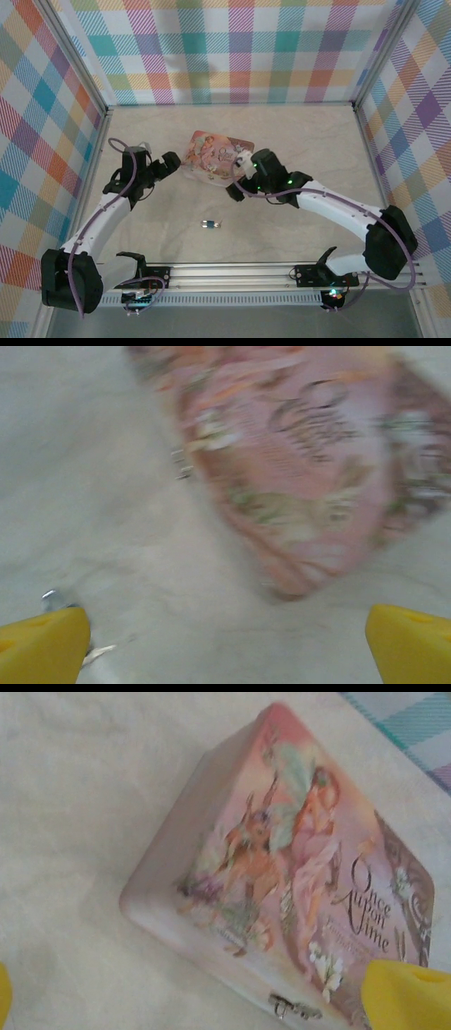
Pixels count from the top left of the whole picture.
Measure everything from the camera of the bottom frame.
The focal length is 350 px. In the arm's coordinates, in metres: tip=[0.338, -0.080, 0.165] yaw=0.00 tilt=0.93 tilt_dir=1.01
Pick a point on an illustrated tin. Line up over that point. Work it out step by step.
Illustrated tin: pixel (295, 881)
Where the gripper would land: (41, 964)
Gap right in the picture ≈ 0.127 m
Gap up in the picture ≈ 0.049 m
Picture right, in the arm's axes = (cos(yaw), sin(yaw)) = (cos(0.00), sin(0.00)) = (1.000, 0.000)
Picture up, in the arm's axes = (-sin(yaw), cos(yaw)) = (0.000, 1.000)
Move = gap right × picture right + gap up × picture up = 0.127 × (1.000, 0.000) + 0.049 × (0.000, 1.000) = (0.127, 0.049) m
Goal = tip + move = (0.338, -0.080) + (0.127, 0.049) = (0.465, -0.031) m
Length of the move = √(0.127² + 0.049²) = 0.136 m
Lined up before moving (within 0.02 m)? 0.136 ≥ 0.02, so no
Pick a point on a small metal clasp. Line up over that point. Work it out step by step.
Small metal clasp: pixel (295, 1008)
Where the gripper would land: (41, 964)
Gap right in the picture ≈ 0.146 m
Gap up in the picture ≈ -0.030 m
Picture right, in the arm's axes = (cos(yaw), sin(yaw)) = (cos(0.00), sin(0.00)) = (1.000, 0.000)
Picture up, in the arm's axes = (-sin(yaw), cos(yaw)) = (0.000, 1.000)
Move = gap right × picture right + gap up × picture up = 0.146 × (1.000, 0.000) + (-0.030) × (0.000, 1.000) = (0.146, -0.030) m
Goal = tip + move = (0.338, -0.080) + (0.146, -0.030) = (0.484, -0.110) m
Length of the move = √(0.146² + (-0.030)²) = 0.149 m
Lined up before moving (within 0.02 m)? 0.149 ≥ 0.02, so no
